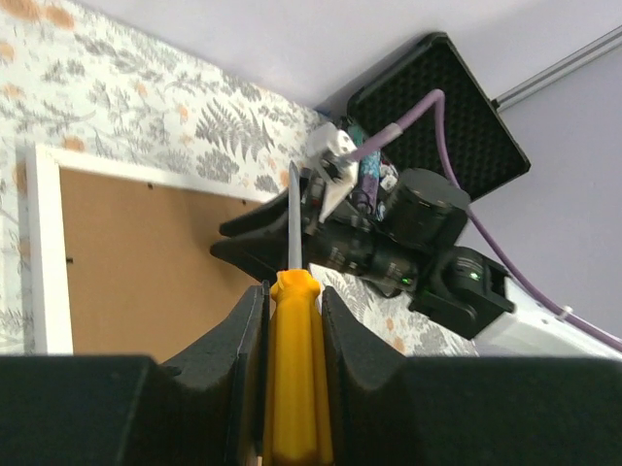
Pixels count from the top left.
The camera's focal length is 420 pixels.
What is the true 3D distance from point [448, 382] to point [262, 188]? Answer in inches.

~22.7 inches.

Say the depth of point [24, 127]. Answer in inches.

~14.6 inches.

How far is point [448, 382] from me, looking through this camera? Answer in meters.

~0.033 meters.

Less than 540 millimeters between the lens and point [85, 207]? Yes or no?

Yes.

